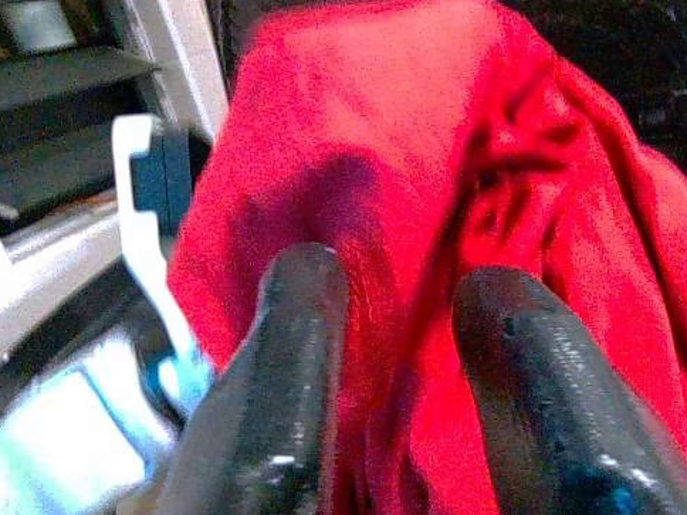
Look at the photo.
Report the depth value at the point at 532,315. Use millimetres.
75

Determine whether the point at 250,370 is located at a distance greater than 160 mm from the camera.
No

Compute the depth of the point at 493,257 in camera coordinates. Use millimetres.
125

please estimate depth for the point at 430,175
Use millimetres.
113

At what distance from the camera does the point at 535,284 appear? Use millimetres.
85

